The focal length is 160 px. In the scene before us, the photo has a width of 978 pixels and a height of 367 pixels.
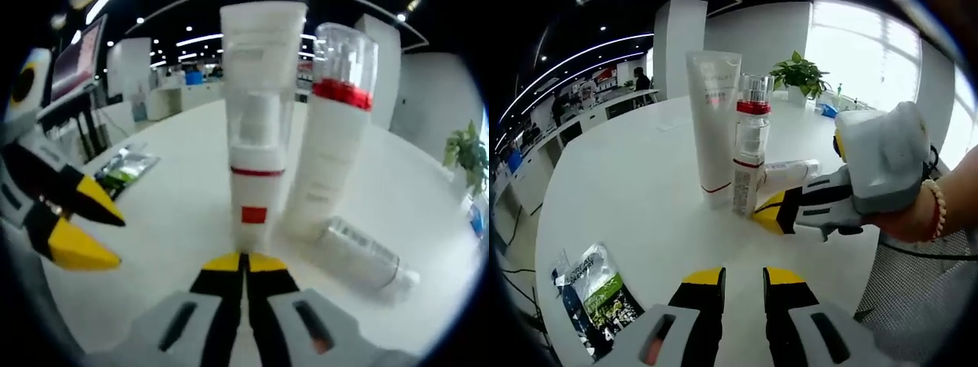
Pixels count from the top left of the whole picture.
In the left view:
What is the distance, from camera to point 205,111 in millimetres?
516

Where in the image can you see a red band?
(342,93)

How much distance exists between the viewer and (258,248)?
120mm

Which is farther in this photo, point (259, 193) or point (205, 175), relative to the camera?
point (205, 175)

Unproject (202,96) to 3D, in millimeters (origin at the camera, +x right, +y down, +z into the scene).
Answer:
(-708, -1455, 2346)

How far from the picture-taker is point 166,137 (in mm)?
325

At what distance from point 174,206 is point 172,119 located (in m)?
0.399

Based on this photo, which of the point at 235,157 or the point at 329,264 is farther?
the point at 329,264

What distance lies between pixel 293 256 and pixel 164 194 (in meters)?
0.159

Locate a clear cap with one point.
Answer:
(259, 118)

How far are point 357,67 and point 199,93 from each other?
2.818 metres

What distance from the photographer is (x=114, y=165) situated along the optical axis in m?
0.227

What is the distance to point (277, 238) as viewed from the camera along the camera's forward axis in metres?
0.138

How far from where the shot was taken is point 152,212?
15.4cm

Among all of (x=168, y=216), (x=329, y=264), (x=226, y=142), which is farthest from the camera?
(x=226, y=142)

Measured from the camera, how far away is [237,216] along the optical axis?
10.1 cm

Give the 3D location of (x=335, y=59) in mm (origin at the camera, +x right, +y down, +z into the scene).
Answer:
(53, -72, 61)

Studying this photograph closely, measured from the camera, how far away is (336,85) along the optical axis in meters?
0.066

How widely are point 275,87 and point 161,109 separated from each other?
3.670m
